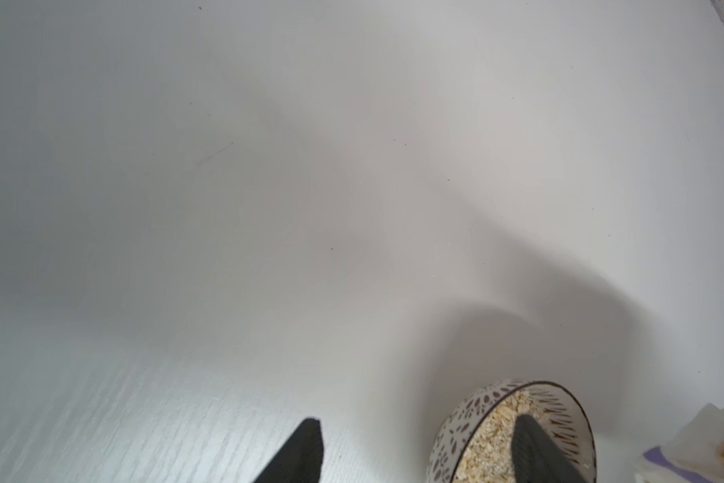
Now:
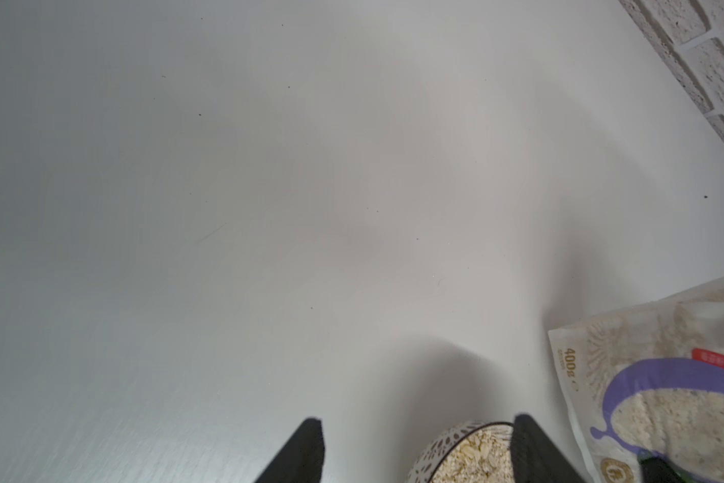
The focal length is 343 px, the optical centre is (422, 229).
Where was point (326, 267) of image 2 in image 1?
[348, 203]
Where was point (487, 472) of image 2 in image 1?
hidden
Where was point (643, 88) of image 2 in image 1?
[691, 34]
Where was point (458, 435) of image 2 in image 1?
[498, 393]
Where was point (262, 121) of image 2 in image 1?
[274, 25]
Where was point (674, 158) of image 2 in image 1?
[717, 114]
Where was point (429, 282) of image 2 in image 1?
[460, 229]
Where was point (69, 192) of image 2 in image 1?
[41, 88]
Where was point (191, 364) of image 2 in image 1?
[196, 303]
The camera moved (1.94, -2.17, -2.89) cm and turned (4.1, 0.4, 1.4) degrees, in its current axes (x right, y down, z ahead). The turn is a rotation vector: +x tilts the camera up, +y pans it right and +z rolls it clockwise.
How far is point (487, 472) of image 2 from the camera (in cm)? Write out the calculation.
Match in image 1: hidden, so can't triangulate
Depth by eye ≈ 21.6 cm
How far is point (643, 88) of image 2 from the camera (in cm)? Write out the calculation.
Match in image 1: (691, 34)
Lens distortion: small, but non-square pixels can throw off triangulation
Depth by eye ≈ 45.8 cm
